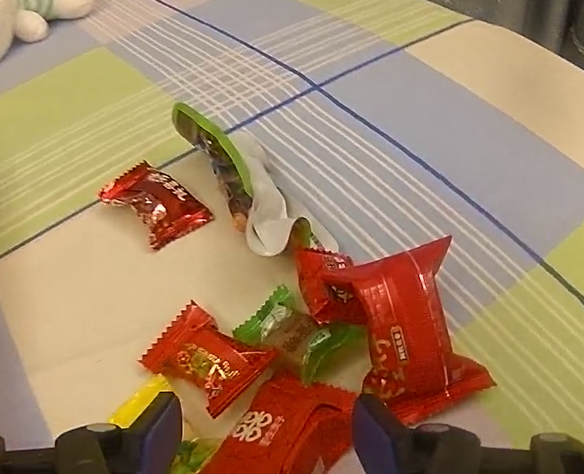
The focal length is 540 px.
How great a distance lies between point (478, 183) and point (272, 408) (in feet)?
0.533

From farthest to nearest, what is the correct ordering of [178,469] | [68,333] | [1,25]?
[1,25], [68,333], [178,469]

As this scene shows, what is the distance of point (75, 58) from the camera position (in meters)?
0.390

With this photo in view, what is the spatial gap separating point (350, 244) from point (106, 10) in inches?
13.99

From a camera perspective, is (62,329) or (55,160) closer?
(62,329)

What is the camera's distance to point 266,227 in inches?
8.85

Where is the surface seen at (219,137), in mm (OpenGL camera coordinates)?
(-34, 48, -253)

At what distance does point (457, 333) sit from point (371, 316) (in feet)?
0.171

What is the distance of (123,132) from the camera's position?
31.4 cm

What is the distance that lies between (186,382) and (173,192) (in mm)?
99

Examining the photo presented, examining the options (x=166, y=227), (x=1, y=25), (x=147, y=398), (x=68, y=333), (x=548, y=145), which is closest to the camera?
(x=147, y=398)

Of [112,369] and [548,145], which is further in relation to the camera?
[548,145]

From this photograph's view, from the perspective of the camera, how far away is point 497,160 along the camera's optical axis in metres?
0.278

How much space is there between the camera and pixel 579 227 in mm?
243

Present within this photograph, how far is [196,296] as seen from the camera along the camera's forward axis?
232 mm

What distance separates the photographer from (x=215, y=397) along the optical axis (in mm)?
184

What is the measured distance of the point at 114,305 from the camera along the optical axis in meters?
0.231

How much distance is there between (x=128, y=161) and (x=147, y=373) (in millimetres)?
135

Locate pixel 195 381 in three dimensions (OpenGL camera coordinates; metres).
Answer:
(-0.035, -0.053, -0.192)

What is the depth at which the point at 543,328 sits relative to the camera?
20.8cm

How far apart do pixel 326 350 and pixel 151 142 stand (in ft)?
0.575

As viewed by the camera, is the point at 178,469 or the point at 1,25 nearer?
the point at 178,469

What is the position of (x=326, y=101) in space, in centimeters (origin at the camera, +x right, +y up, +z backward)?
(2.1, 8.2, -32.0)
